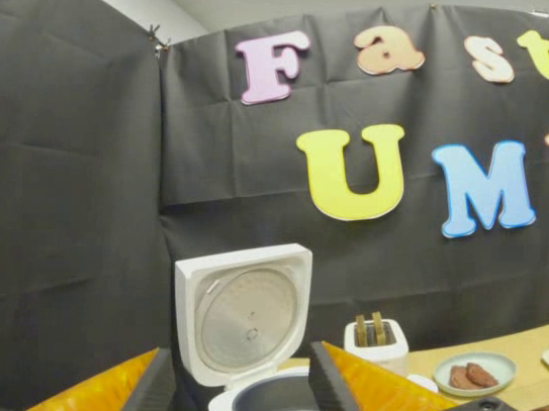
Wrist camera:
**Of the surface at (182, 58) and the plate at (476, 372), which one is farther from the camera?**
the surface at (182, 58)

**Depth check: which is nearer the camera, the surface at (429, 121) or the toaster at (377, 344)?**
the toaster at (377, 344)

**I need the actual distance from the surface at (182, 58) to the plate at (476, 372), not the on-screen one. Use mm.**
1689 millimetres

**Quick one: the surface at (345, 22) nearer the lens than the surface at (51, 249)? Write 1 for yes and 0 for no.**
0

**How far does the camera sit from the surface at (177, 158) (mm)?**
1204 millimetres

